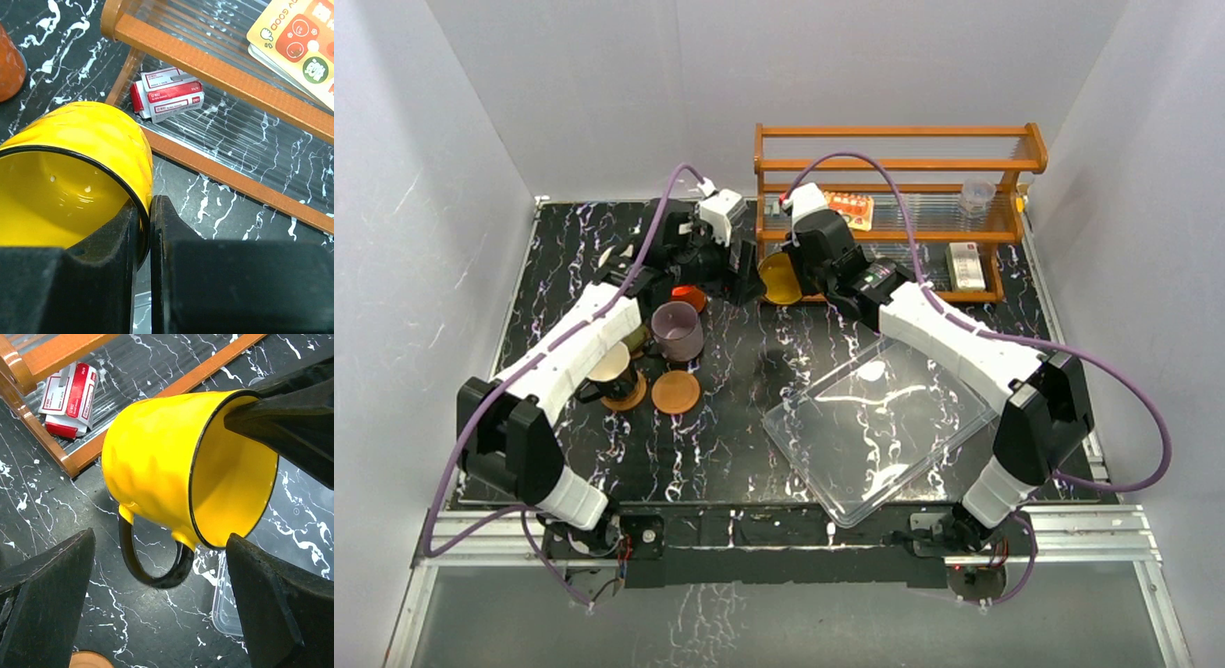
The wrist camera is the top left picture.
Estimate the distance from the camera to the printed card seen at x=315, y=41.

8.7 in

Estimate the distance from the camera to point x=192, y=280.

1.3 in

Estimate the distance from the camera to the red-and-white packet seen at x=166, y=94.

13.1 in

Estimate the distance from the camera to the yellow cup seen at x=58, y=175.

6.8 in

Estimate the distance from the camera to point x=115, y=96.

12.6 in

Estimate the distance from the camera to point x=124, y=256.

2.9 in

What is the depth value of point x=314, y=79?

8.7 in

